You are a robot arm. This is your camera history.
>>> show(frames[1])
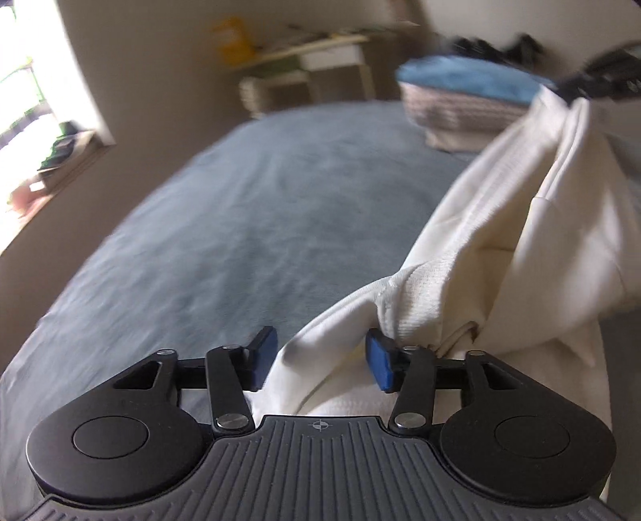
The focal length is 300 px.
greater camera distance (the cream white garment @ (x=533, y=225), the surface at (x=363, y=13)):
surface at (x=363, y=13)
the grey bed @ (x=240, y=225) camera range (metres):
0.414
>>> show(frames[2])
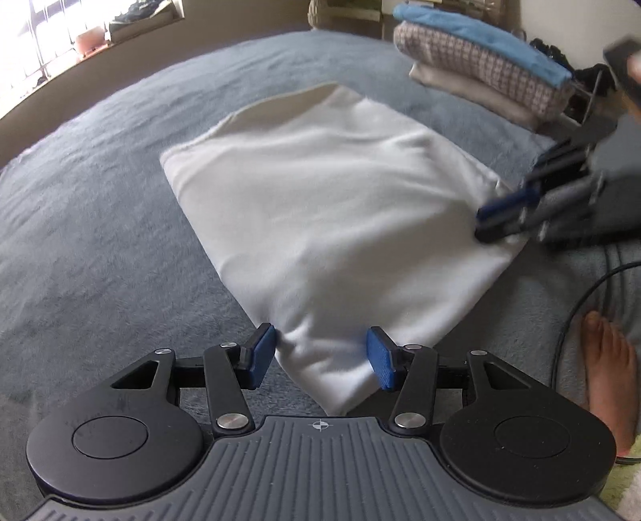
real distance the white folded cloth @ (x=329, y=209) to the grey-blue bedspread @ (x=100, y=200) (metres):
0.267
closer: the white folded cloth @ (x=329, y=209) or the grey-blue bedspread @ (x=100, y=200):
white folded cloth
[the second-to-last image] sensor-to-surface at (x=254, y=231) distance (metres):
0.390
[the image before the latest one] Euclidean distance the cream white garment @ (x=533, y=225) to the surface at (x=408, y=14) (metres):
1.513
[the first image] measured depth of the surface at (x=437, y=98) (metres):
0.358
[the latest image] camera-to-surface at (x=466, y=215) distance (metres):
0.184
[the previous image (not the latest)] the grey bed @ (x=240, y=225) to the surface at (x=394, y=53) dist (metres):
1.257
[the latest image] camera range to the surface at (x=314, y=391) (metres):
0.127
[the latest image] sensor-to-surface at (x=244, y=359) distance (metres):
0.097
